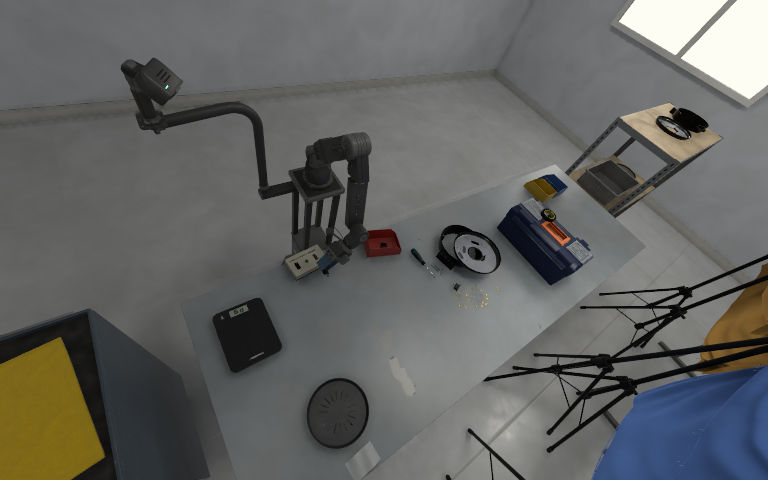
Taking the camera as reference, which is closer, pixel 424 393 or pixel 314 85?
pixel 424 393

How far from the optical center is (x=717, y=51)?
2.831 metres

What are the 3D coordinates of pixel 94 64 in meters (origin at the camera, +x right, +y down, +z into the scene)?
(-2.064, -1.252, 2.175)

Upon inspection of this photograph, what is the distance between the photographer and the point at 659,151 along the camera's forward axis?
1.862m

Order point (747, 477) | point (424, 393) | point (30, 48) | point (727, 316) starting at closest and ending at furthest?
point (747, 477)
point (424, 393)
point (727, 316)
point (30, 48)

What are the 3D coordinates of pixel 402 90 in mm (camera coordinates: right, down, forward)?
(230, -1858, 3790)

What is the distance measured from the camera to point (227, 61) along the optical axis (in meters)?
2.614

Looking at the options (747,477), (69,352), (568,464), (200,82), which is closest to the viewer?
(747,477)

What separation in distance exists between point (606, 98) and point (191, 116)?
4.454 metres

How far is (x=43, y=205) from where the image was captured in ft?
6.232

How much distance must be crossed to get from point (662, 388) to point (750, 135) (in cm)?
316.2

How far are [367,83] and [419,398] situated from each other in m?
3.459

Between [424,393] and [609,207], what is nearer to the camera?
[424,393]

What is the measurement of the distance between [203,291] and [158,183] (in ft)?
3.139

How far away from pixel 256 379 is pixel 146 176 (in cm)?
199.0

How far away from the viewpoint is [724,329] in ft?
4.808

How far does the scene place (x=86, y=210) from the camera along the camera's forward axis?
194.8 cm

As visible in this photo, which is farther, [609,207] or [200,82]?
[200,82]

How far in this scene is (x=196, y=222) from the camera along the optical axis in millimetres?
2087

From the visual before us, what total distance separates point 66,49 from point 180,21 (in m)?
0.739

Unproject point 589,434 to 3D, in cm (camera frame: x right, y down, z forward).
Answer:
(129.1, 122.2, 191.6)

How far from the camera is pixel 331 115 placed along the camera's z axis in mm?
3145

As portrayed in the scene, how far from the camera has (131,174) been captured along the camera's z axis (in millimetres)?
2177
